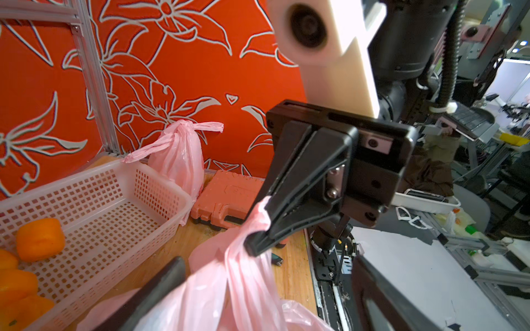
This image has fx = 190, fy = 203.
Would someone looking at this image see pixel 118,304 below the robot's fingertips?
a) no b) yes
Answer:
b)
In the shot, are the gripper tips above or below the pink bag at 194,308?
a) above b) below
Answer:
a)
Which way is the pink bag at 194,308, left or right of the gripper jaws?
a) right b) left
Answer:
b)
